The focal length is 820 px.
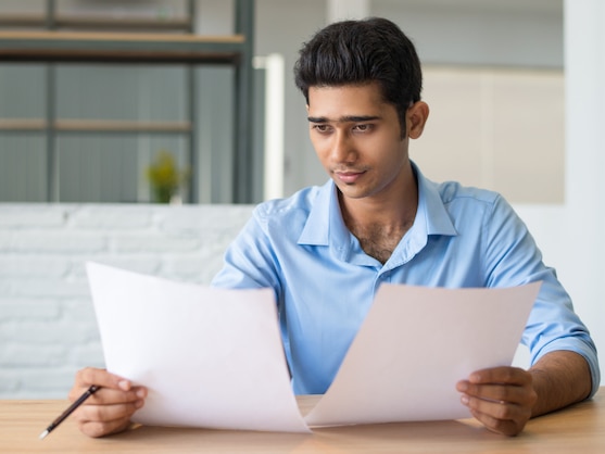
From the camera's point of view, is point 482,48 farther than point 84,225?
Yes

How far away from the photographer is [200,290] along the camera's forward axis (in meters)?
0.84

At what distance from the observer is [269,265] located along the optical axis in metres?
1.45

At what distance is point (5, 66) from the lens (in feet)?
17.6

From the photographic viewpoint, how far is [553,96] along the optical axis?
19.2 ft

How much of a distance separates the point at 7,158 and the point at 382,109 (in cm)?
440

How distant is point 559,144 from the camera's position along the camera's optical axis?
222 inches

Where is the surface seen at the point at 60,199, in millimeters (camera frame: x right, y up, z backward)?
(-1581, 181, -5321)

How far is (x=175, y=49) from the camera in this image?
252 cm

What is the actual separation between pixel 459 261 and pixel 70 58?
5.64ft

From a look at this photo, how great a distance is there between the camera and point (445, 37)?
577 centimetres

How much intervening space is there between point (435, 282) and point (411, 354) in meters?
0.54

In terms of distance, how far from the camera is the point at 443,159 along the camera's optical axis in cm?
560

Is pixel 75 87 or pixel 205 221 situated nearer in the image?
pixel 205 221

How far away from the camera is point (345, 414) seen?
95 cm

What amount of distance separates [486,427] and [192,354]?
0.37m

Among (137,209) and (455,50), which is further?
(455,50)

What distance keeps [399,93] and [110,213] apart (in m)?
1.19

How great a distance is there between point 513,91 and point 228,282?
4.76 metres

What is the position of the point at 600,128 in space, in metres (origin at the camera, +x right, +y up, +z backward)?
(0.84, 0.28, -2.31)

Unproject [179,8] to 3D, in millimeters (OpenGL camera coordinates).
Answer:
(-843, 1503, -5603)
